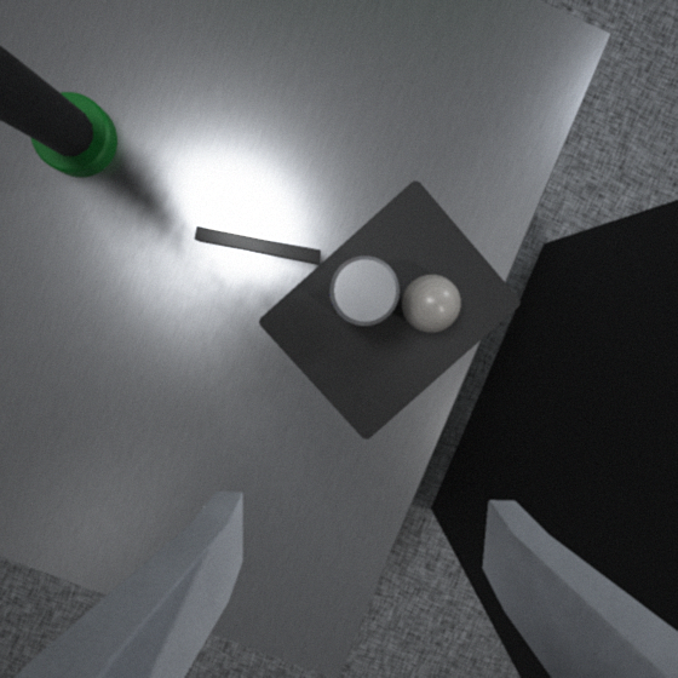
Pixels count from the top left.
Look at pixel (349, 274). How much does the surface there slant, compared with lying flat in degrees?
1°.
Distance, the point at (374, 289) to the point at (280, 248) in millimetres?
156mm.
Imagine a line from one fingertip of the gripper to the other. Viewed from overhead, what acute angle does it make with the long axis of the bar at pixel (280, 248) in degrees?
9°.
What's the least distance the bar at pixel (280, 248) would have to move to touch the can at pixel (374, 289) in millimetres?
27mm.
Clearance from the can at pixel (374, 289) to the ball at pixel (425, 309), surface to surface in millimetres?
19mm.
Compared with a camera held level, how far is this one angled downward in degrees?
86°.
